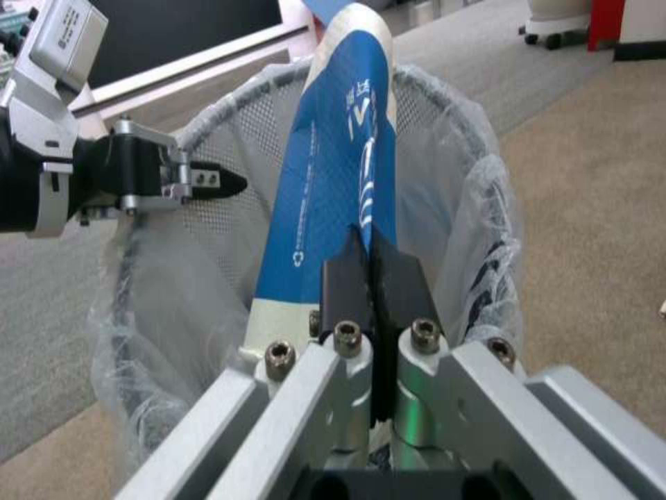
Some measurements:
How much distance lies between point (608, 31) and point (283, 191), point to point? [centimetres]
Roughly 200.2 cm in a straight line.
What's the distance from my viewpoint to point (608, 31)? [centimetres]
About 153.1 cm.
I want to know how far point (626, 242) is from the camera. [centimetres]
That's 63.5 cm.
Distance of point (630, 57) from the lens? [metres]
I'd estimate 1.358 m.
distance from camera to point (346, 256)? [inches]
It's about 4.4 in away.
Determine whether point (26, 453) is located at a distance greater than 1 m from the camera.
no
